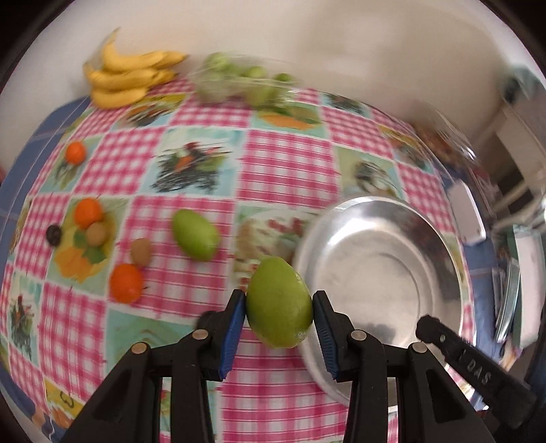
Does the surface at x=341, y=398 fall at a range of less than 7 centimetres from the camera? Format: JSON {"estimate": false}
Along the viewing direction, how far away is the surface at x=401, y=189 (cm)? Format: JSON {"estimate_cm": 27.7}
Guess how far the surface at x=164, y=305 is from the lens. Report lengths in cm. Format: JSON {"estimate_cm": 16.4}
From the camera's point of view, is the surface at x=210, y=182 or the surface at x=210, y=228 farther away? Format: JSON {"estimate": "surface at x=210, y=182"}
Less than 40 centimetres from the camera: is that where the surface at x=223, y=280 is? Format: JSON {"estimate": true}
the camera and the surface at x=439, y=336 more than 5.9 centimetres apart? Format: JSON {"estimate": true}
Based on this photo, what's the distance between the surface at x=439, y=336 and the surface at x=210, y=228 (cm)? Format: JSON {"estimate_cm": 21.5}
